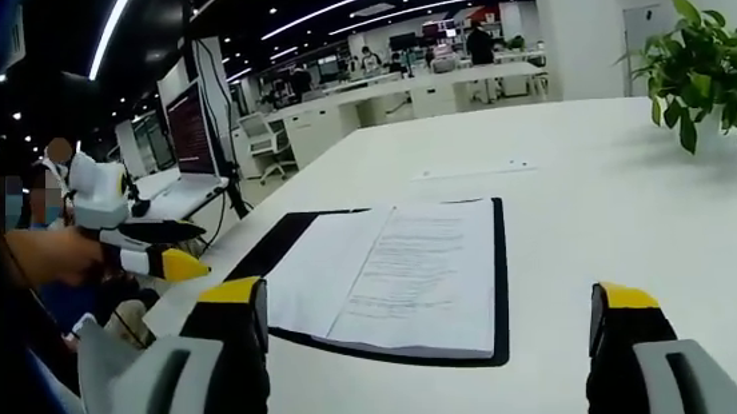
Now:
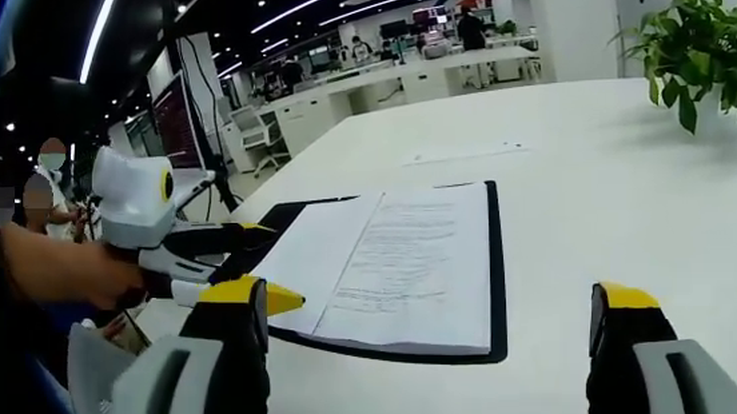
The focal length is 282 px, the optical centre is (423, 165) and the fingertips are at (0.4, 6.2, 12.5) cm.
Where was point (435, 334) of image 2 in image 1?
[442, 338]
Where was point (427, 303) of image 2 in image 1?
[435, 311]
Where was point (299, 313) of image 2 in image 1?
[313, 318]
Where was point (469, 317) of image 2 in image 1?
[474, 324]
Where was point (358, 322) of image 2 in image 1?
[370, 327]
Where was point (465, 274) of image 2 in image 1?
[471, 284]
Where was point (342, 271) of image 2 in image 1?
[354, 280]
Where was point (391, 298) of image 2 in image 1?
[401, 306]
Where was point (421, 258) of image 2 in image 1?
[430, 269]
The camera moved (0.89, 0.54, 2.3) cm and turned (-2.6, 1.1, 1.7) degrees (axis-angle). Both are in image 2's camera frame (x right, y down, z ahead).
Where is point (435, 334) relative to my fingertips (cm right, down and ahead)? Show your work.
Match in image 1: (442, 338)
Lens distortion: too large to triangulate
Estimated depth ~ 23.0 cm
Right of the camera ~ 1.1 cm
Down from the camera ~ 15.7 cm
Offset = (right, down, depth) - fingertips = (1.1, 15.7, 23.0) - (0.4, 6.2, 12.5) = (0.7, 9.5, 10.5) cm
Would closing now pinch that exact spot? no
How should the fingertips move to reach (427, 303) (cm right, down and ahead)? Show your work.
Match in image 1: (435, 311)
Lens distortion: too large to triangulate
Estimated depth ~ 26.7 cm
Right of the camera ~ 0.4 cm
Down from the camera ~ 14.3 cm
Offset = (right, down, depth) - fingertips = (0.4, 14.3, 26.7) - (0.4, 6.2, 12.5) = (0.0, 8.1, 14.2) cm
Would closing now pinch that exact spot? no
